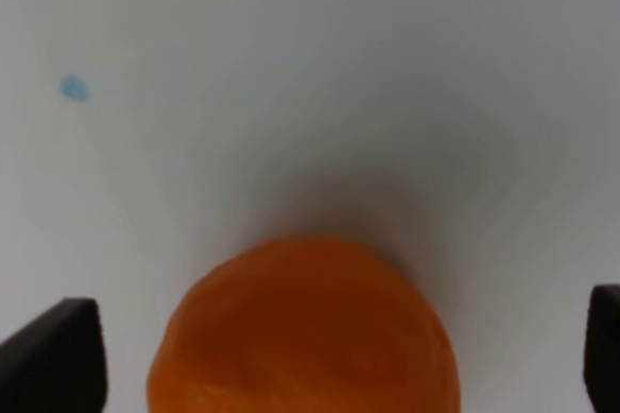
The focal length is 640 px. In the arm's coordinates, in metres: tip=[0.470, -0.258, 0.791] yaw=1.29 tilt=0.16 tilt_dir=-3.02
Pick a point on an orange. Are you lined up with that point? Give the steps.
Orange: pixel (306, 325)
Where the gripper would land: (350, 256)
Error right in the image: about -0.009 m
Error up in the image: about -0.008 m
Image right, in the arm's axes = (cos(yaw), sin(yaw)) = (cos(1.29), sin(1.29)) = (0.277, 0.961)
Image up, in the arm's axes = (-sin(yaw), cos(yaw)) = (-0.961, 0.277)
Move = error right * image right + error up * image up = -0.009 * (0.277, 0.961) + (-0.008) * (-0.961, 0.277) = (0.005, -0.011) m
Target = tip + move = (0.470, -0.258) + (0.005, -0.011) = (0.475, -0.269) m
Length of the move = sqrt(0.005^2 + (-0.011)^2) = 0.012 m
Lined up (within 0.02 m)? 0.012 < 0.02, so yes
